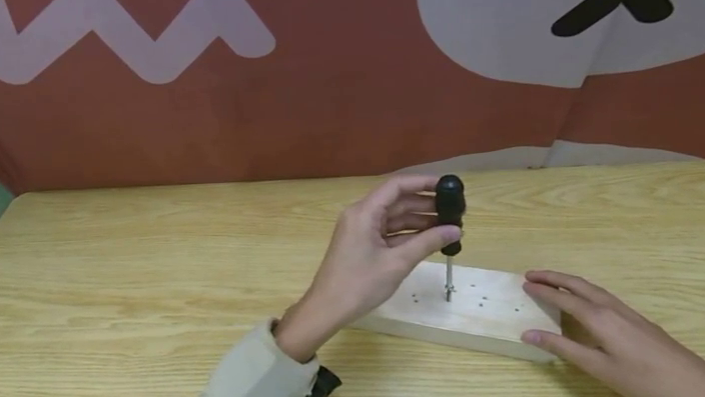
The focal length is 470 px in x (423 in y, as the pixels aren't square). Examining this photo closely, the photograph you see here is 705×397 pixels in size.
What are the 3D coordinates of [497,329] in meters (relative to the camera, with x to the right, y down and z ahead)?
(0.130, 0.131, 0.434)

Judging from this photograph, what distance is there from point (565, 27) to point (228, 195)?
1.426 ft

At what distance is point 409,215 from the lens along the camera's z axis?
1.214 ft

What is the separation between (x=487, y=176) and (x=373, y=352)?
30.8cm

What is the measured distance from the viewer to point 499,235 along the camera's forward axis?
1.838 feet

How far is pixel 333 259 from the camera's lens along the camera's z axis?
0.33 meters

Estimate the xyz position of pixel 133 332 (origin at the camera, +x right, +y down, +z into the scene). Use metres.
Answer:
(-0.240, 0.163, 0.488)

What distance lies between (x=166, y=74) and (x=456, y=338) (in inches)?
16.00

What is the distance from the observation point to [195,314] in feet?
1.65

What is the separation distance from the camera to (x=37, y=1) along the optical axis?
1.306 feet

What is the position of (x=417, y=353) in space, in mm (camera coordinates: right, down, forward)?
(63, 168, 460)

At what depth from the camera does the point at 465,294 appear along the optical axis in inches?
18.25

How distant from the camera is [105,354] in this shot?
47.2 cm

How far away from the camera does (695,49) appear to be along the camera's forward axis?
1.544 ft

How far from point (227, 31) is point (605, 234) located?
46.0 centimetres

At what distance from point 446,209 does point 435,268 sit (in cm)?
15.6

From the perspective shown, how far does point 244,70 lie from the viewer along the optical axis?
470 millimetres
